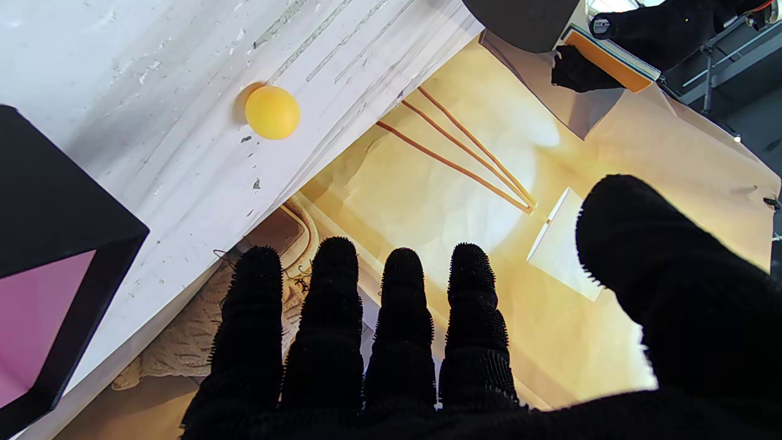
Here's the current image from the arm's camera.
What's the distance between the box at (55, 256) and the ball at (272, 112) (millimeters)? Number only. 174
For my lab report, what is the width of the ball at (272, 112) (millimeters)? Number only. 40
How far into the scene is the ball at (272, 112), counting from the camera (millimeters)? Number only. 245
